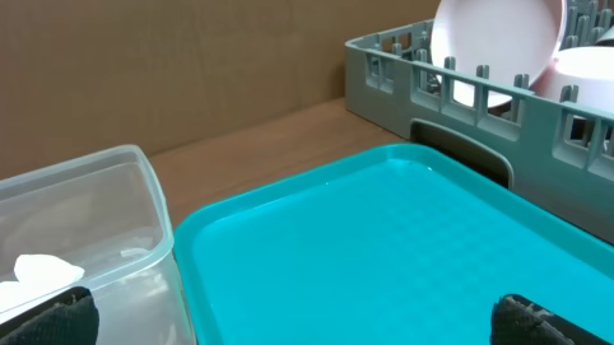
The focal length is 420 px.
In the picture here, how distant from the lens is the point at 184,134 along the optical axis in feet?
1.985

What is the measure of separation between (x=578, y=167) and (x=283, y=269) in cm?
26.3

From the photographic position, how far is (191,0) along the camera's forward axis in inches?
21.11

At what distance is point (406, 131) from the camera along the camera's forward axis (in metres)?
0.537

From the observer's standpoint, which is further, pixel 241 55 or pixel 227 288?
pixel 241 55

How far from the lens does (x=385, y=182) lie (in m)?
0.453

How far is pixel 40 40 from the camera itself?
0.479 meters

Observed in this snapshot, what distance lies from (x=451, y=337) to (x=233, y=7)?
48.5cm

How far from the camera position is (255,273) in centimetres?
35.5

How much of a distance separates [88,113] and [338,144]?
33.3cm

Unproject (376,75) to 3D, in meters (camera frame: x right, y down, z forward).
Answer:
(0.095, -0.133, 0.567)

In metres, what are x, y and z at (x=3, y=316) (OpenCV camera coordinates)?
(-0.152, 0.072, 0.203)

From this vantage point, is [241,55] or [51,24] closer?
[51,24]

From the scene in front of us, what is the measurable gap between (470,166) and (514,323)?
0.391m

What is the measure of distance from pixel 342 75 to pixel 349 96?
0.060 m

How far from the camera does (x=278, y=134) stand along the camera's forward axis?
604mm

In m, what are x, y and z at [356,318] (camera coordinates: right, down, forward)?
(0.035, 0.106, 0.303)

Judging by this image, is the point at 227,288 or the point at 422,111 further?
the point at 422,111

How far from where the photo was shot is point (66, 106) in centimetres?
52.2

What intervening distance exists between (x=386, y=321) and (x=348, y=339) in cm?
3.1

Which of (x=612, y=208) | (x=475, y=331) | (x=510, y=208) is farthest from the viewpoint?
(x=510, y=208)

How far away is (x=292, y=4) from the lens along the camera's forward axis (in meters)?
0.600

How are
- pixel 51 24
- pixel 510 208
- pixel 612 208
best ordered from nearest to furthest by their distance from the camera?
pixel 612 208 → pixel 510 208 → pixel 51 24
